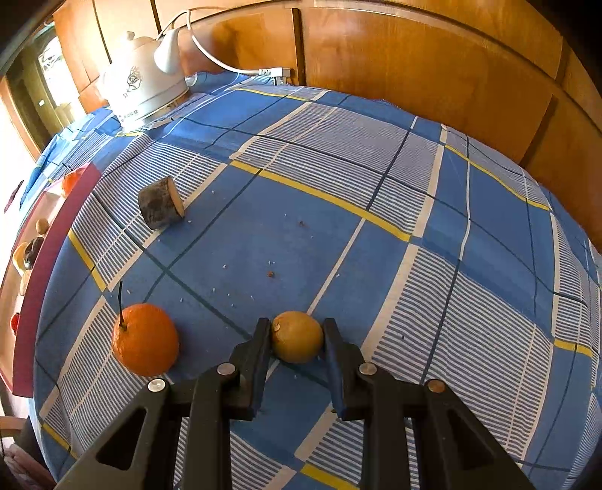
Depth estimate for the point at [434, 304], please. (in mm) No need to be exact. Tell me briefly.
Depth: 123mm.
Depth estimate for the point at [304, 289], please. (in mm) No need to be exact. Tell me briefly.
Depth: 136mm.
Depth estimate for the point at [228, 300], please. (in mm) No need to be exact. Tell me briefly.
Depth: 134mm.
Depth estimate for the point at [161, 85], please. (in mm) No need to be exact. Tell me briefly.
Depth: 245mm.
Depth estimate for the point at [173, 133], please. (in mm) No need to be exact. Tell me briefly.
Depth: 231mm.
